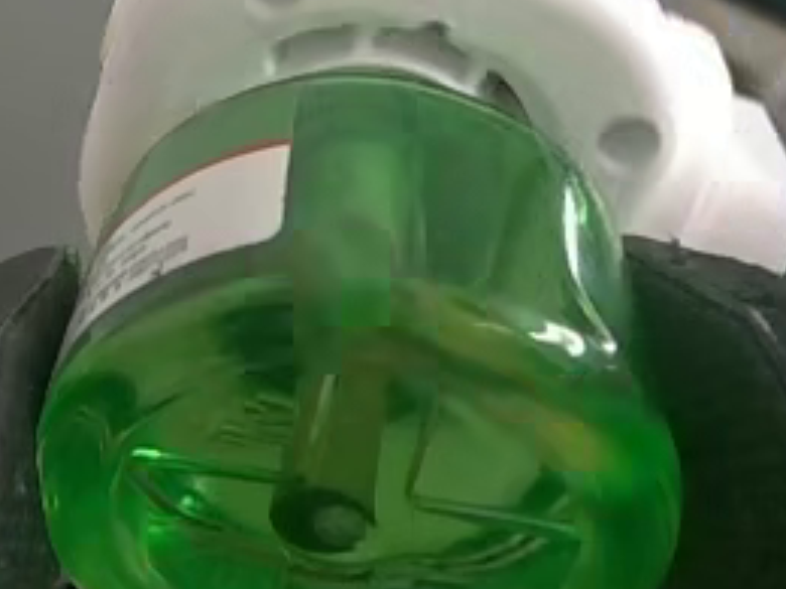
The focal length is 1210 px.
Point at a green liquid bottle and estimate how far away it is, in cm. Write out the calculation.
Position in the image: (355, 454)
Edge pixels: (43, 482), (628, 326)
Size in pixels = √((628 − 43)² + (482 − 326)²) = 605 px
True size ≈ 4.0 cm
Distance from the camera = focal length × true size ÷ size in pixels = 1210 × 4.0 ÷ 605 = 8.0 cm
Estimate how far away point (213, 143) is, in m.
0.089
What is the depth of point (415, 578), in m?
0.084
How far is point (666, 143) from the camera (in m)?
0.106
